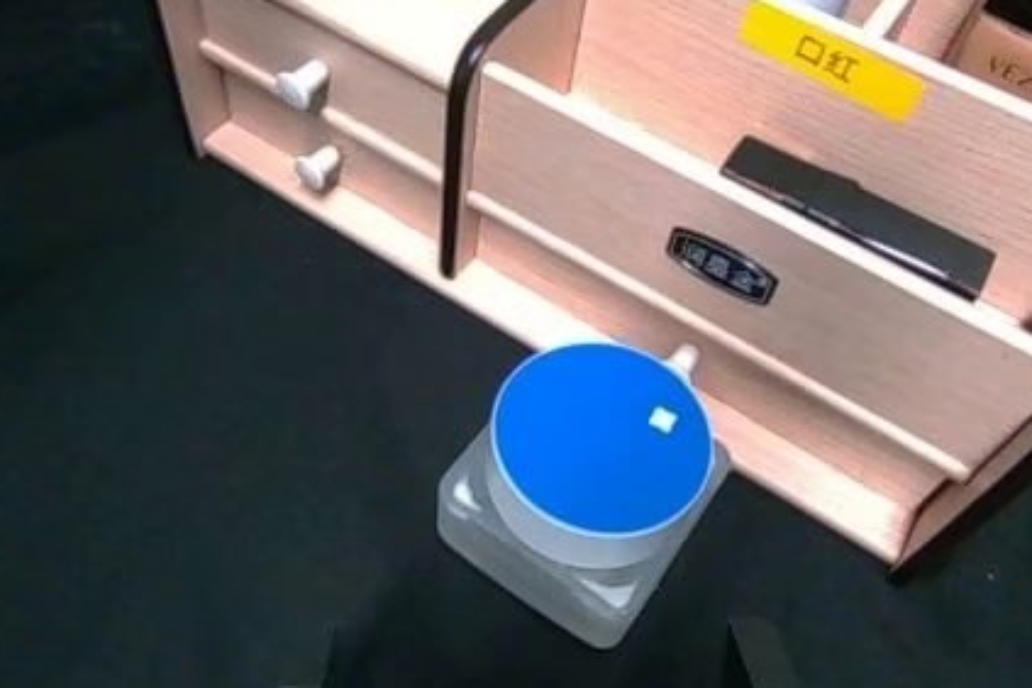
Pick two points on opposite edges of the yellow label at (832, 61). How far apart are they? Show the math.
Real size ~ 5.0 cm
Opposite edges: (744, 17), (916, 104)
Apparent size = sqrt((916 - 744)**2 + (104 - 17)**2) = 193 px
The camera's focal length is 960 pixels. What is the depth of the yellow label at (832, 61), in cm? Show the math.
Distance from the camera = focal length * real size / apparent size = 960 * 5.0 / 193 = 24.9 cm
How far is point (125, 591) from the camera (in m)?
0.256
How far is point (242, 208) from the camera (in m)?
0.333
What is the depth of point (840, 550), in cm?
27.4
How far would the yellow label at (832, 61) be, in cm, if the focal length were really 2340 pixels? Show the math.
Distance from the camera = focal length * real size / apparent size = 2340 * 5.0 / 193 = 60.6 cm
